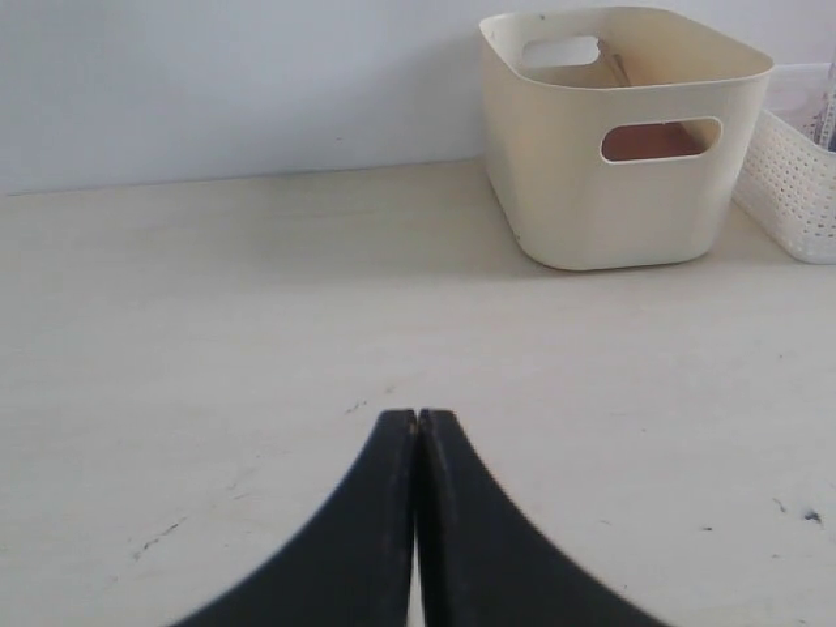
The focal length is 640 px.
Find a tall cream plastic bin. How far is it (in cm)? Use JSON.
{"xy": [581, 209], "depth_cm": 45.7}
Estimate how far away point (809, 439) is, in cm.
34.4
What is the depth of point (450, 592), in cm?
6.4
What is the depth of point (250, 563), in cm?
29.8
